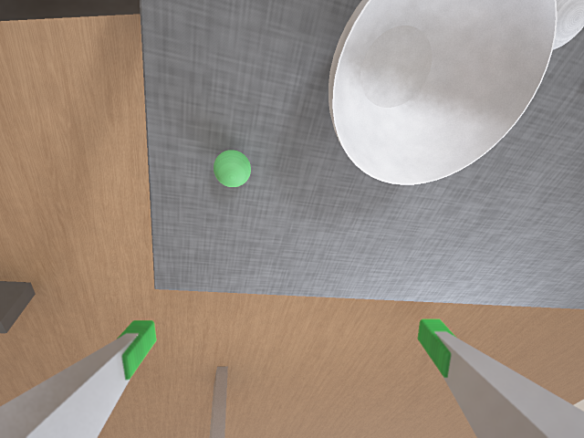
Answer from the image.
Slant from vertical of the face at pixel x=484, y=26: 37°
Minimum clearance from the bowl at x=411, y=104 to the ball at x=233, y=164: 10 cm
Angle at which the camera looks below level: 53°
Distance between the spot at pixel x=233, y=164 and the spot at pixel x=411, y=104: 20 cm
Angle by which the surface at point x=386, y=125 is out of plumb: 49°
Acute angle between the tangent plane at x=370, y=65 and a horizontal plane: 0°
